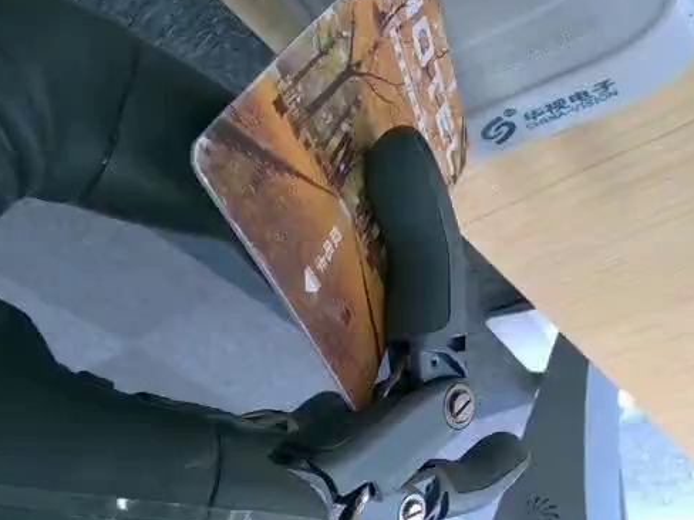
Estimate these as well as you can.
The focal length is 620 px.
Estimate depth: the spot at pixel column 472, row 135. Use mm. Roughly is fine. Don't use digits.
One hundred seventy millimetres.
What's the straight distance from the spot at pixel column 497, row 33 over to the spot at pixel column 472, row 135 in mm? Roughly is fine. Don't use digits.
Thirty millimetres.
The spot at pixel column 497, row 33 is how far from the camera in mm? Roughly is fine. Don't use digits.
One hundred forty-seven millimetres.
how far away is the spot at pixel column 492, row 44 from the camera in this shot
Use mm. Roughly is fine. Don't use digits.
One hundred fifty millimetres.
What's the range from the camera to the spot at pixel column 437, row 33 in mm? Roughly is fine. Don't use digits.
One hundred forty-four millimetres.
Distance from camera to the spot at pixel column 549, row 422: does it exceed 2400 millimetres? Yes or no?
No.
